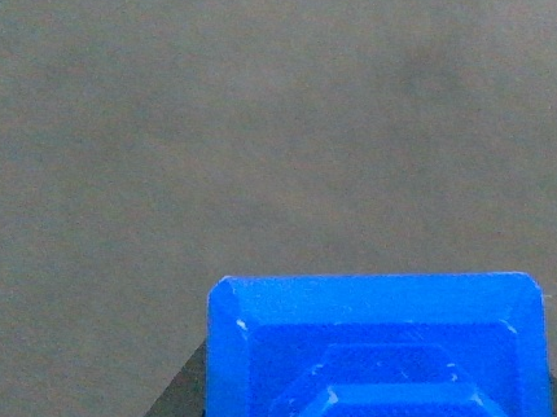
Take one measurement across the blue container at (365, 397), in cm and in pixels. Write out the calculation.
Physical size ≈ 4.4 cm
Edges: (207, 397), (549, 397)
Size in the image = 549 - 207 = 342 px
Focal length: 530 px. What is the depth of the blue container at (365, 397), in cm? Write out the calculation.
Distance from the camera = focal length * physical size / size in the image = 530 * 4.4 / 342 = 6.8 cm
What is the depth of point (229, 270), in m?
0.323
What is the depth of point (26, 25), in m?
0.517
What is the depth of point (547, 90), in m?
0.413
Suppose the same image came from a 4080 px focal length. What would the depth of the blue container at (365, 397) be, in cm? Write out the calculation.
Distance from the camera = focal length * physical size / size in the image = 4080 * 4.4 / 342 = 52.5 cm
